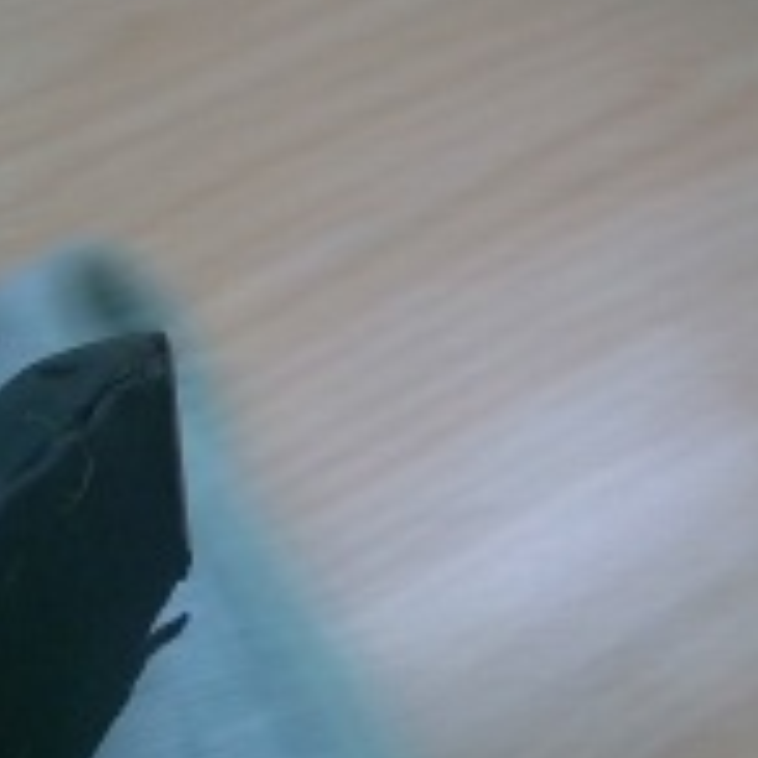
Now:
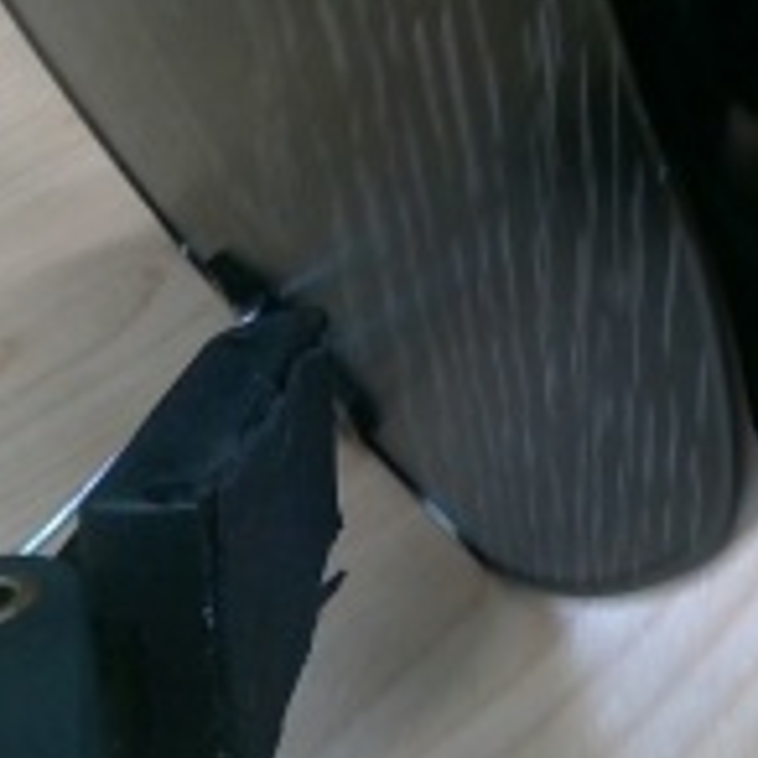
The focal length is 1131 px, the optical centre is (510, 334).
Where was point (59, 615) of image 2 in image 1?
on the gripper
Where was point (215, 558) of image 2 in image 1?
on the gripper
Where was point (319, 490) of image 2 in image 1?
on the gripper
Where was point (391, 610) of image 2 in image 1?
out of view
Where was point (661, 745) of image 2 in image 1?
out of view
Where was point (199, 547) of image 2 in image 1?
on the gripper
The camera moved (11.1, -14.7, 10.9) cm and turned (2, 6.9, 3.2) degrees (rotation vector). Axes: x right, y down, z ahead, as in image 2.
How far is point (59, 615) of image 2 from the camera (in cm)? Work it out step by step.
Same point in image 1: it moves with the camera, so can't triangulate
Depth by eye ≈ 6.3 cm
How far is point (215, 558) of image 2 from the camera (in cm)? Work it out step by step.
Same point in image 1: it moves with the camera, so can't triangulate
Depth by eye ≈ 6.8 cm
